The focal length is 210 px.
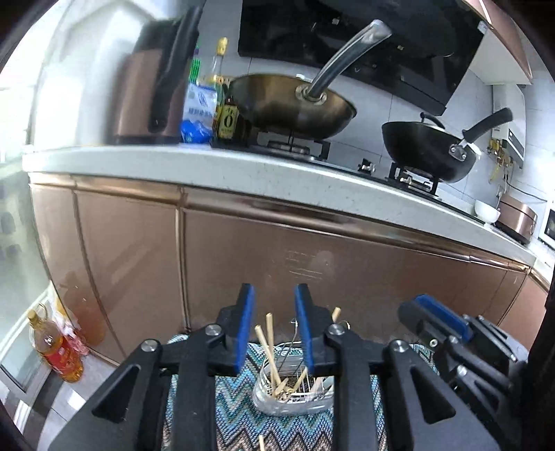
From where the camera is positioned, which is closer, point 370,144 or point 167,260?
point 167,260

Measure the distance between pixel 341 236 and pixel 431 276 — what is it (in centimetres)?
22.9

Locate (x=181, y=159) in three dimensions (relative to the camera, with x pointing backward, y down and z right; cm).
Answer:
(-25.0, -9.8, -12.2)

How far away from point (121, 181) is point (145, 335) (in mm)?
376

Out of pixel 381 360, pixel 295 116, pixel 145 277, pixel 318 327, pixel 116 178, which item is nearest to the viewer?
pixel 381 360

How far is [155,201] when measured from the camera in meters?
0.28

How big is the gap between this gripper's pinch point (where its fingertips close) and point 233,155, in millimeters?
188

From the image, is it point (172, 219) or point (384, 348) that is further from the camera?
point (172, 219)

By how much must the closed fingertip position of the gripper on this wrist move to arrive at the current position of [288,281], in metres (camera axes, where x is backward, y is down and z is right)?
(-0.199, 0.040, 0.022)

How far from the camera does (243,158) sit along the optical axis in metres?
0.25

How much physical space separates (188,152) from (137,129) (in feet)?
0.47

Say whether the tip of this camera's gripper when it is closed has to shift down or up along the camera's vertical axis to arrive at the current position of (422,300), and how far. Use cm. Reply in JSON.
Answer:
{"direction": "down", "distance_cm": 1.9}

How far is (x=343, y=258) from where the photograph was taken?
0.31 m

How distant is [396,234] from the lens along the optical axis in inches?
11.47

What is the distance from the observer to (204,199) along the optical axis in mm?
277

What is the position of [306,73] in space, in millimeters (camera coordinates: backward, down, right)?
(-654, -628, 124)

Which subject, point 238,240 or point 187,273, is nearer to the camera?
point 238,240

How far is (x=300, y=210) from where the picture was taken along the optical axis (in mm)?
280

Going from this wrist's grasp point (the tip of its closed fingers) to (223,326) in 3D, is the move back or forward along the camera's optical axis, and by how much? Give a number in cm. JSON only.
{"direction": "back", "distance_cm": 4.1}

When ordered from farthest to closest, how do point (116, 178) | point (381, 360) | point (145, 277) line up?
point (145, 277) → point (116, 178) → point (381, 360)

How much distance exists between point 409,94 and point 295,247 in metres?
0.86

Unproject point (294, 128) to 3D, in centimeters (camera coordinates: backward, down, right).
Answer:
(-45.8, -24.8, 4.7)

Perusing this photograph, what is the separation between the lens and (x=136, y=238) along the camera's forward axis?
30.5 centimetres

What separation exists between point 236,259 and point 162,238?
12.3 cm

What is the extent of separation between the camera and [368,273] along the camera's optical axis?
322 millimetres

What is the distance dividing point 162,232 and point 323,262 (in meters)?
0.25

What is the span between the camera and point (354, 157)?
0.79 metres
